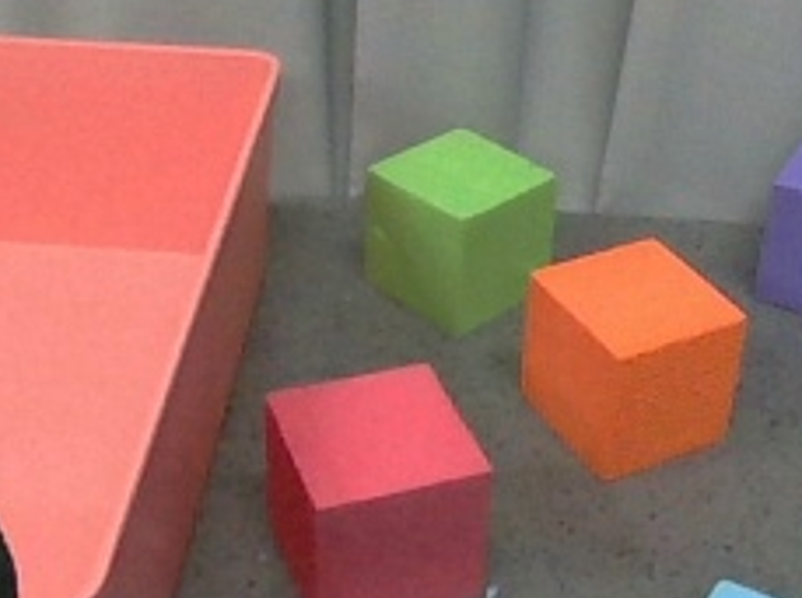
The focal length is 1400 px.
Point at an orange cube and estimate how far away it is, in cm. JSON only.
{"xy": [628, 333], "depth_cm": 51.6}
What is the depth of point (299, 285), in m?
0.65
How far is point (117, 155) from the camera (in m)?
0.63
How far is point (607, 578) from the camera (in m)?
0.49
